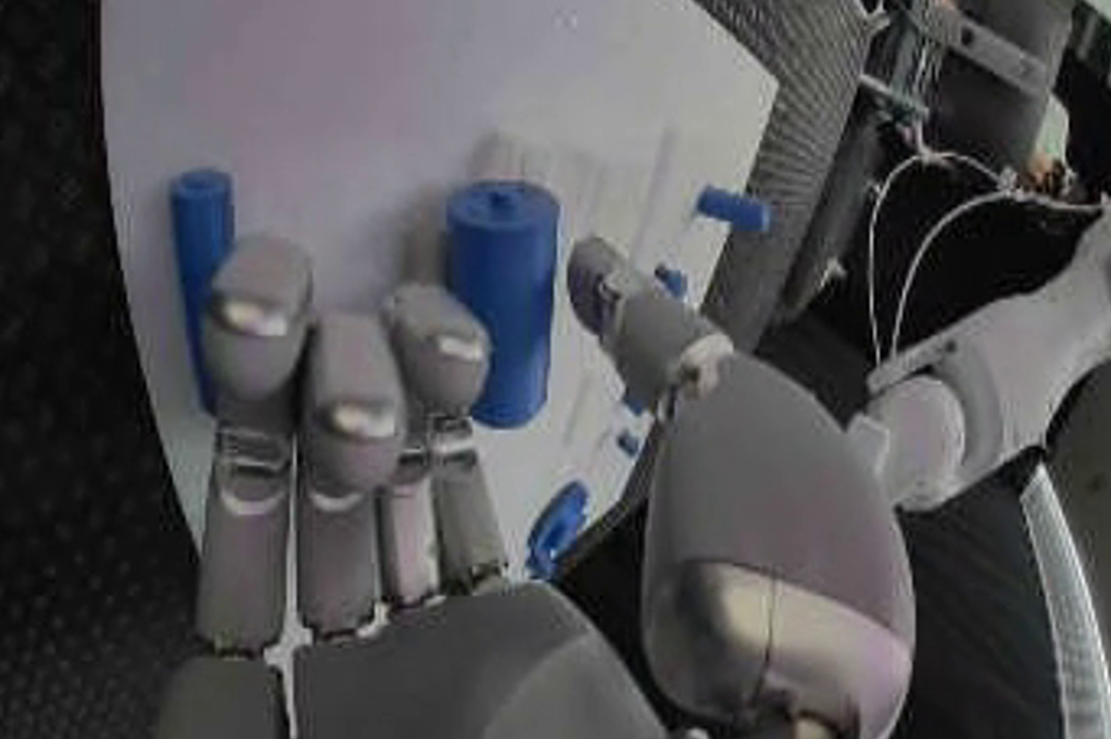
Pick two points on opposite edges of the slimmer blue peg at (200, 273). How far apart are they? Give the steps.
Real span ≈ 4.7 cm
Edges: (200, 170), (200, 402)
Apparent span = 402 - 170 = 232 px
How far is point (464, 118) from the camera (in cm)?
13.3
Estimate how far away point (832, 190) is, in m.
1.237
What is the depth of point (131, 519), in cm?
10.9
